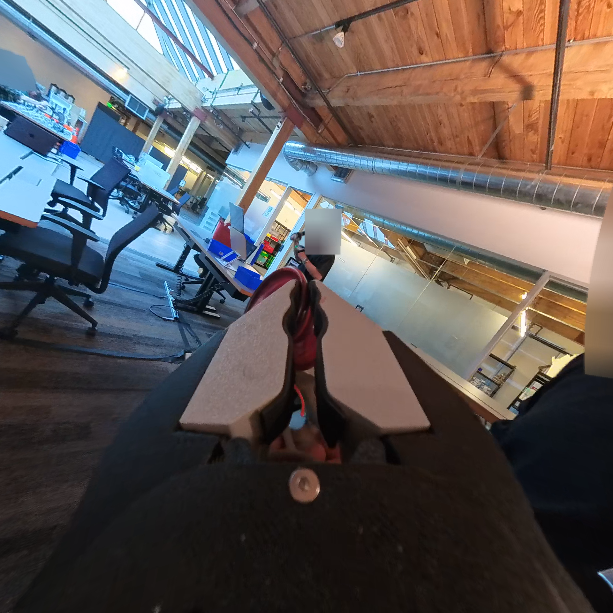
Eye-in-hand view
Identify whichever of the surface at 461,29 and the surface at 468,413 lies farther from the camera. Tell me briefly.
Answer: Looks like the surface at 461,29.
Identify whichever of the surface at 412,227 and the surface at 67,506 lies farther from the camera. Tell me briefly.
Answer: Looks like the surface at 412,227.
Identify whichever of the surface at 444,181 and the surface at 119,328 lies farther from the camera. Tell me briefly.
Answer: Looks like the surface at 444,181.
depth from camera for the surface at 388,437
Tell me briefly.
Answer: Around 6 cm.
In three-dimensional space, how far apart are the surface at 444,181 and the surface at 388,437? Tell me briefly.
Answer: Around 314 cm, point to point.
